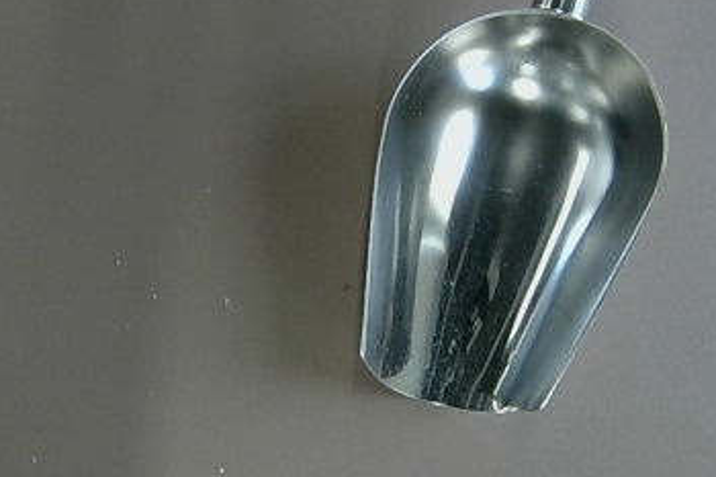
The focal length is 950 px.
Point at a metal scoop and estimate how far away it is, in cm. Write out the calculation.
Position in the image: (520, 160)
Edge pixels: (455, 29), (663, 133)
Size in pixels = √((663 − 455)² + (133 − 29)²) = 233 px
Physical size ≈ 7.9 cm
Depth = focal length × physical size / size in pixels = 950 × 7.9 / 233 = 32.2 cm
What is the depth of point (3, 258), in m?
0.35
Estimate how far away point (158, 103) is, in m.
0.36
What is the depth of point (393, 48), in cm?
36.1
